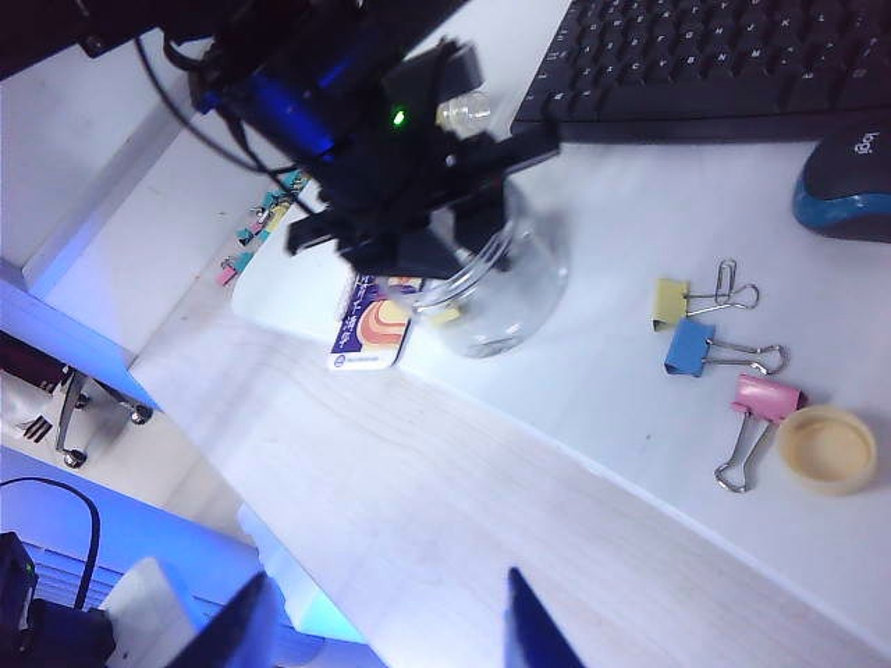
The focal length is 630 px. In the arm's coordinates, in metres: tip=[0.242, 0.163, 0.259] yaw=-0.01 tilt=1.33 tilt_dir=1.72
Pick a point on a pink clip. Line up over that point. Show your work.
Pink clip: at (762, 397)
Spot straight below the gripper: below the image
Error right in the image ≈ 0.048 m
Error up in the image ≈ 0.124 m
Image right, in the arm's axes = (cos(yaw), sin(yaw)) = (cos(-0.01), sin(-0.01)) = (1.000, -0.010)
Image up, in the arm's axes = (-sin(yaw), cos(yaw)) = (0.010, 1.000)
Move = error right × image right + error up × image up = 0.048 × (1.000, -0.010) + 0.124 × (0.010, 1.000) = (0.049, 0.124) m
Target = tip + move = (0.242, 0.163) + (0.049, 0.124) = (0.291, 0.287) m
Distance to move = √(0.049² + 0.124²) = 0.133 m
Lined up before the move (within 0.02 m)? 0.133 ≥ 0.02, so no
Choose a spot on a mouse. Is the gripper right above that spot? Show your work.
Mouse: at (842, 188)
Spot straight below the gripper: below the image
Error right in the image ≈ 0.107 m
Error up in the image ≈ 0.192 m
Image right, in the arm's axes = (cos(yaw), sin(yaw)) = (cos(-0.01), sin(-0.01)) = (1.000, -0.010)
Image up, in the arm's axes = (-sin(yaw), cos(yaw)) = (0.010, 1.000)
Move = error right × image right + error up × image up = 0.107 × (1.000, -0.010) + 0.192 × (0.010, 1.000) = (0.109, 0.191) m
Target = tip + move = (0.242, 0.163) + (0.109, 0.191) = (0.351, 0.354) m
Distance to move = √(0.109² + 0.191²) = 0.220 m
Lined up (within 0.02 m)? 0.220 ≥ 0.02, so no
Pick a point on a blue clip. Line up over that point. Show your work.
Blue clip: at (694, 337)
Spot straight below the gripper: below the image
Error right in the image ≈ 0.029 m
Error up in the image ≈ 0.165 m
Image right, in the arm's axes = (cos(yaw), sin(yaw)) = (cos(-0.01), sin(-0.01)) = (1.000, -0.010)
Image up, in the arm's axes = (-sin(yaw), cos(yaw)) = (0.010, 1.000)
Move = error right × image right + error up × image up = 0.029 × (1.000, -0.010) + 0.165 × (0.010, 1.000) = (0.031, 0.165) m
Target = tip + move = (0.242, 0.163) + (0.031, 0.165) = (0.273, 0.328) m
Distance to move = √(0.031² + 0.165²) = 0.168 m
Lined up before the move (within 0.02 m)? 0.168 ≥ 0.02, so no
